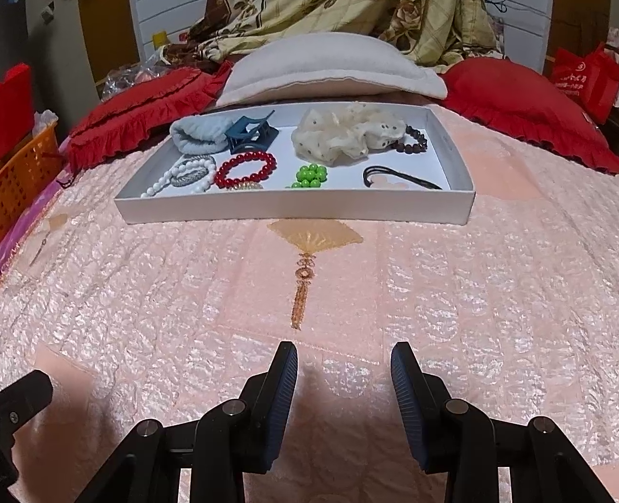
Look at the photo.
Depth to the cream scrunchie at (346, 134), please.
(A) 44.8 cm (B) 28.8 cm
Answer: B
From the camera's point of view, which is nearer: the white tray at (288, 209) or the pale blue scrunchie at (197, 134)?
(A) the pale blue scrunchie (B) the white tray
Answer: B
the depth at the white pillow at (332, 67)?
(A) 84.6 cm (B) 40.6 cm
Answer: B
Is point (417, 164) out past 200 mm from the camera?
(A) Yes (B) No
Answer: A
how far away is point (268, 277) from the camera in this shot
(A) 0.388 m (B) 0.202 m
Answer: B
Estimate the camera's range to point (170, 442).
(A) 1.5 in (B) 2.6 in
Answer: B
